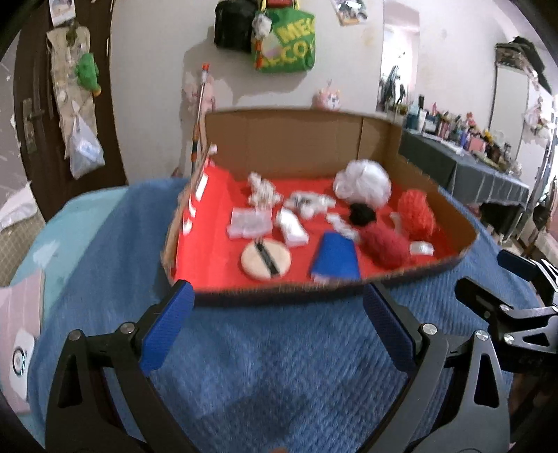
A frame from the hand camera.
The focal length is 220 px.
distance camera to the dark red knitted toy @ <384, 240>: 233 mm.
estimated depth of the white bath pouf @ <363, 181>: 312 mm.
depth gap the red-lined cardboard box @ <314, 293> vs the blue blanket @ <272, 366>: 31 mm.
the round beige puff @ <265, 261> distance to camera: 225 mm.
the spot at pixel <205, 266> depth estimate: 210 mm.
